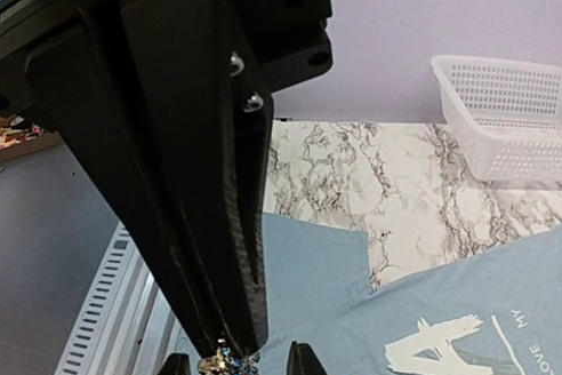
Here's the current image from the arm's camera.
- If this photo were cropped to just its right half, would most of the big white lettering at (x=432, y=337) survive the crop?
- Yes.
- Does a rightward nudge carry the light blue T-shirt at (x=478, y=350) away from the centre or toward the centre of the image?
- Away from the centre.
- If the big white lettering at (x=432, y=337) were pushed directly toward the centre of the photo, which way would it move in the image, right or left?
- Left.
